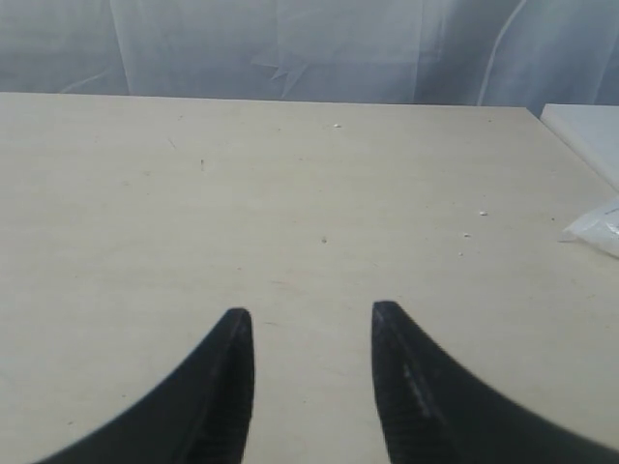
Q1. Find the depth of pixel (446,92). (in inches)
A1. 31.4 in.

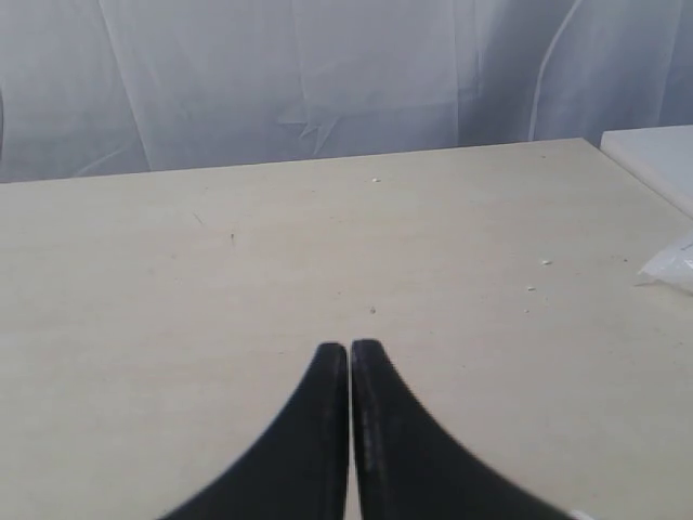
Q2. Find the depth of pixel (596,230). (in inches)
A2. 19.7 in.

